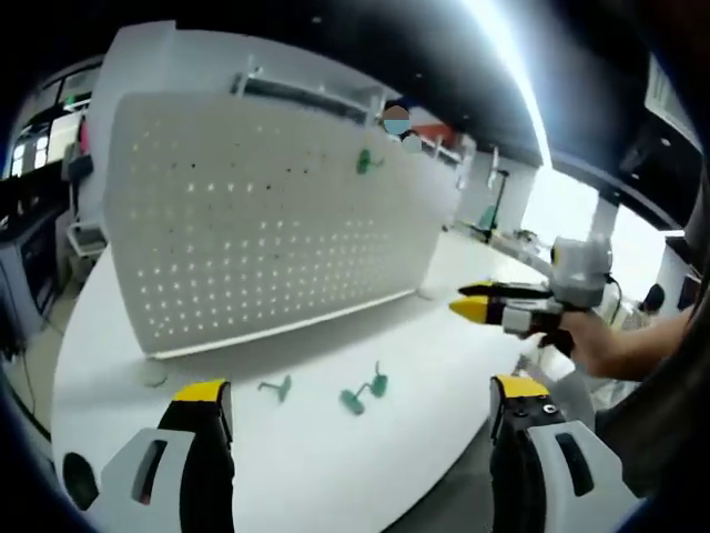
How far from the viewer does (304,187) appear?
31.6 centimetres

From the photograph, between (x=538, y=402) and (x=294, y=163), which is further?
(x=294, y=163)

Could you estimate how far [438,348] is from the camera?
0.47 metres

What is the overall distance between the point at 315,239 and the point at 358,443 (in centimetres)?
31.1

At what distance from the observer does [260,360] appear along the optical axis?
1.109ft

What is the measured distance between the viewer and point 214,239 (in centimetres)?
26.2

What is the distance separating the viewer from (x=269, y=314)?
379 millimetres

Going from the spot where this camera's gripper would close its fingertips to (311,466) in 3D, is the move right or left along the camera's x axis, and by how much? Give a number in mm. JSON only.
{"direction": "left", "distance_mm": 53}

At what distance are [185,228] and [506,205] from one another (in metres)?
5.50

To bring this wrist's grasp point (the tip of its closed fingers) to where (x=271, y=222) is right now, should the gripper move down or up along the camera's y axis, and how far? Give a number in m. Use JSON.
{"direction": "up", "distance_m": 0.119}

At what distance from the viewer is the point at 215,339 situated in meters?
0.32

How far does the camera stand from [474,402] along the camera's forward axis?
338 millimetres

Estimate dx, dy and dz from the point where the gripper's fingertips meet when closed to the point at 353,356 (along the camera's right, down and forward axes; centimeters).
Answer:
(-0.7, 10.2, 27.8)

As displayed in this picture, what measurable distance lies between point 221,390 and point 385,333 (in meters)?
0.43

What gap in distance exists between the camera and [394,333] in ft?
1.61

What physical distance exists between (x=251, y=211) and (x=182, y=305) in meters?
0.17

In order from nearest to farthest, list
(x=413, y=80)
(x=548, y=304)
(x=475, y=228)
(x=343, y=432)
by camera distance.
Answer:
(x=548, y=304) < (x=343, y=432) < (x=475, y=228) < (x=413, y=80)

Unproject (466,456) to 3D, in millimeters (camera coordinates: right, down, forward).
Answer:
(158, 271, 238)

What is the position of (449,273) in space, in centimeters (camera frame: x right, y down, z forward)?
(37.6, 0.9, 92.2)

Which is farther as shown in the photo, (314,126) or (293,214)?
(293,214)

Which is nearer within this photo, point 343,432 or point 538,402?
point 538,402

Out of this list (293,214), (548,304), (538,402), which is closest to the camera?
(538,402)

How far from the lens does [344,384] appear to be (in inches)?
13.36

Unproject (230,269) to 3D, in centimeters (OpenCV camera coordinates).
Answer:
(-18.0, -0.3, 29.6)

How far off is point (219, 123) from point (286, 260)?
0.740 ft

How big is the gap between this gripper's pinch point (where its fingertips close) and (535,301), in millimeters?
204

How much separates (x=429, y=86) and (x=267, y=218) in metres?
3.80
